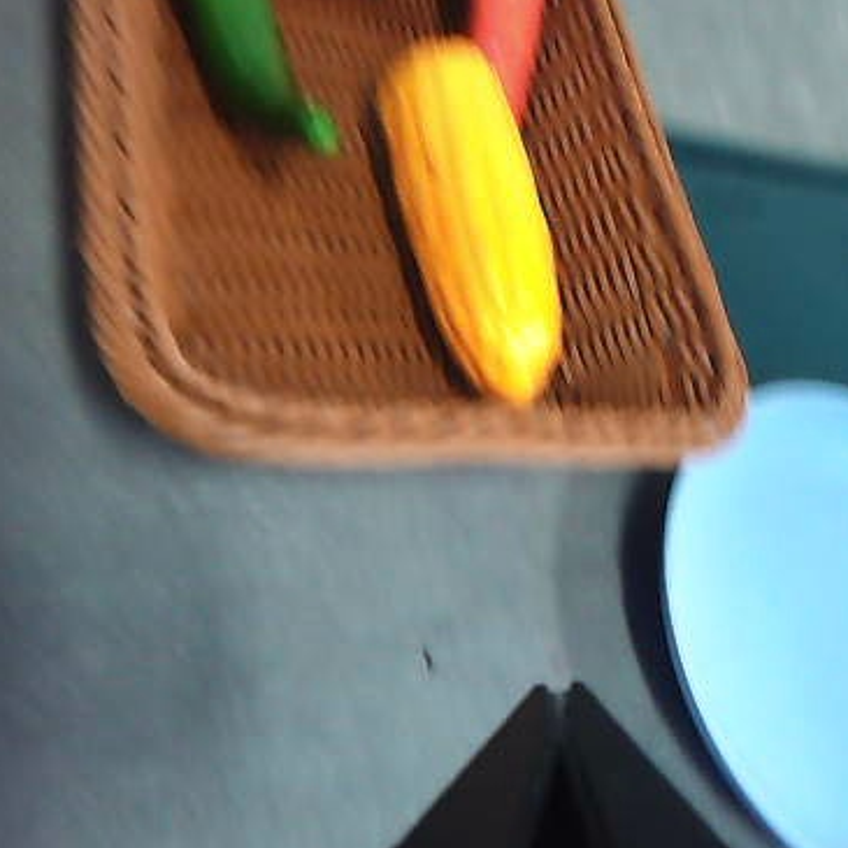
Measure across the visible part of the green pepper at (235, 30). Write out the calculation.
Physical size ≈ 3.0 cm
Edges: (190, 48), (275, 15)
Size in pixels = √((275 - 190)² + (48 - 15)²) = 91 px
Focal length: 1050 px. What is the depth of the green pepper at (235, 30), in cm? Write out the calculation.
Distance = focal length · physical size / size in pixels = 1050 · 3.0 / 91 = 34.6 cm
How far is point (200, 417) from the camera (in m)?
0.24
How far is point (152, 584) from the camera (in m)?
0.28
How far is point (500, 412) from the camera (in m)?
0.29
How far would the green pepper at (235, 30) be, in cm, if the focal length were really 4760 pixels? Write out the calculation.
Distance = focal length · physical size / size in pixels = 4760 · 3.0 / 91 = 156.9 cm
